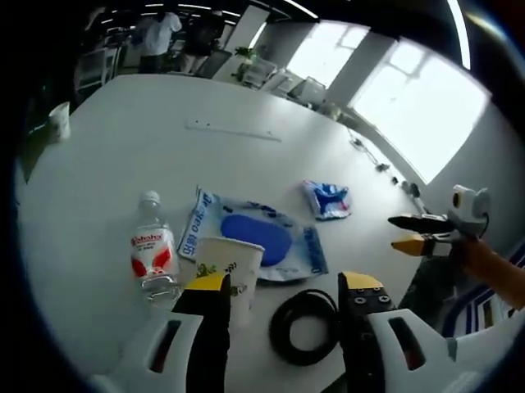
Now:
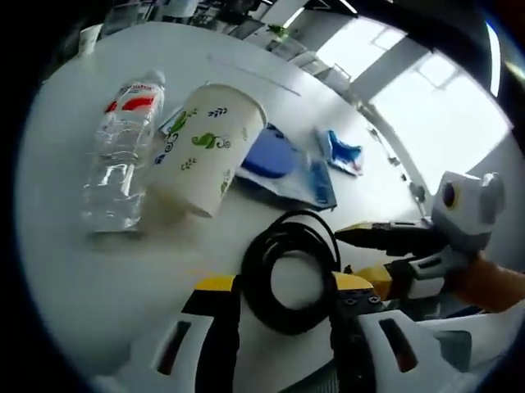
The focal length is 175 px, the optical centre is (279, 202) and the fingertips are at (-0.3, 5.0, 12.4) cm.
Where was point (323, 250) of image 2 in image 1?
[324, 307]
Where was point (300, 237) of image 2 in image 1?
[305, 305]
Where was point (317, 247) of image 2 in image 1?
[319, 307]
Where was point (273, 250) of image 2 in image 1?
[290, 316]
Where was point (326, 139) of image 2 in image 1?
[313, 197]
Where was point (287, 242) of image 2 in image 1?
[296, 311]
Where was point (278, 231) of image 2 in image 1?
[288, 306]
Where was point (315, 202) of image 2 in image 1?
[311, 273]
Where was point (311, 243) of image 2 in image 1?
[316, 305]
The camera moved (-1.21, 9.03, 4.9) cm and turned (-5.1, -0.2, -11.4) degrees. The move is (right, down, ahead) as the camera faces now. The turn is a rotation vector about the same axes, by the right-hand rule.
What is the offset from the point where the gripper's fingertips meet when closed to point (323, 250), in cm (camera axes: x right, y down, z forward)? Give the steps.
Match in image 1: (324, 307)
Lens distortion: too large to triangulate
Depth ≈ 17.8 cm
Right of the camera ≈ 4.7 cm
Down from the camera ≈ 5.1 cm
Offset = (right, down, depth) - fingertips = (4.7, 5.1, 17.8) - (-0.3, 5.0, 12.4) = (5.0, 0.1, 5.4) cm
Would the fingertips close on that exact spot? no
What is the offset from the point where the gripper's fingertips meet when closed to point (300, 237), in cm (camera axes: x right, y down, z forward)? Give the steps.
Match in image 1: (305, 305)
Lens distortion: too large to triangulate
Depth ≈ 16.9 cm
Right of the camera = (x - centre x) · depth / focal length = (300 - 279) · 16.9 / 175 = 2.0 cm
Down from the camera = (y - centre y) · depth / focal length = (237 - 202) · 16.9 / 175 = 3.4 cm
Offset = (right, down, depth) - fingertips = (2.0, 3.4, 16.9) - (-0.3, 5.0, 12.4) = (2.3, -1.6, 4.5) cm
Would the fingertips close on that exact spot? no
